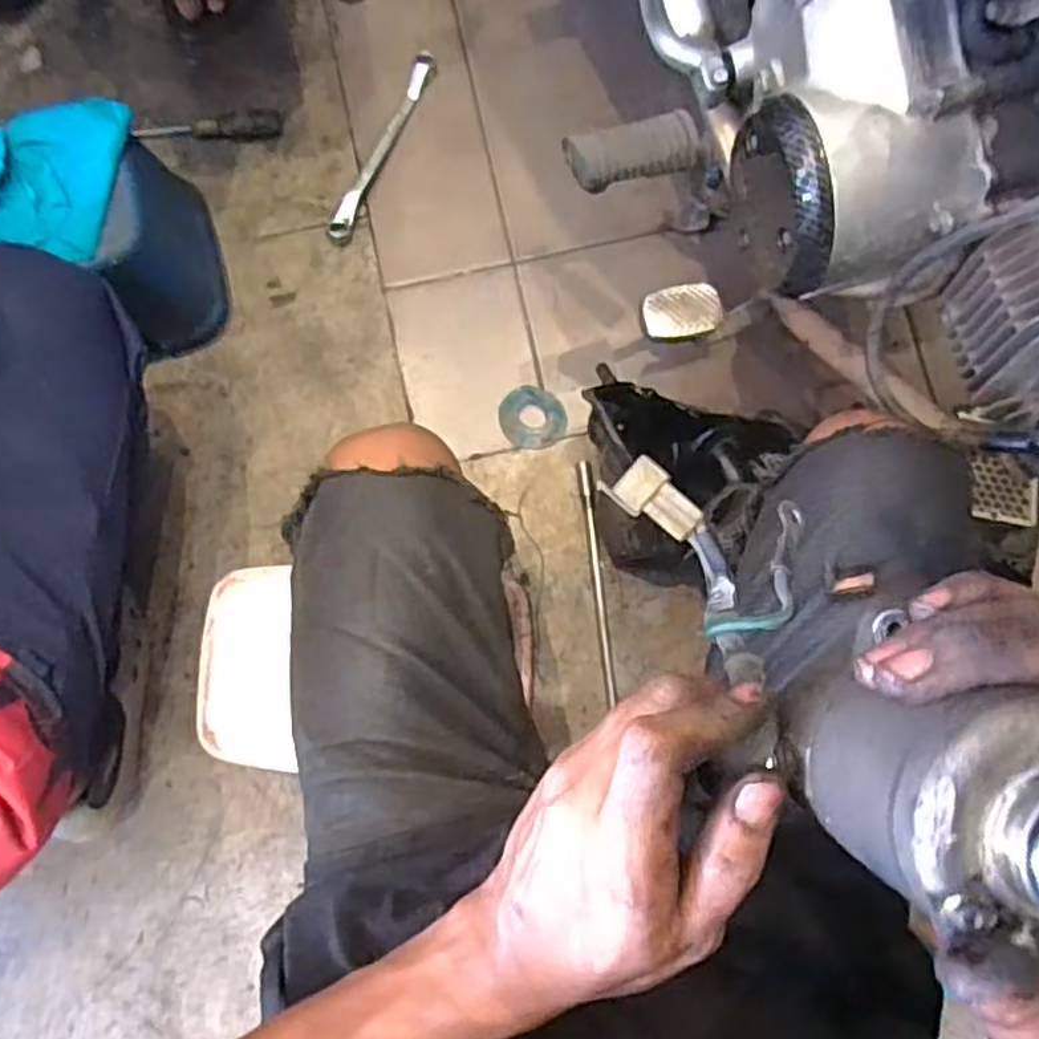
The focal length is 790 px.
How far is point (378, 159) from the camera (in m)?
0.88
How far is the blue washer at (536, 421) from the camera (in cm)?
83.2
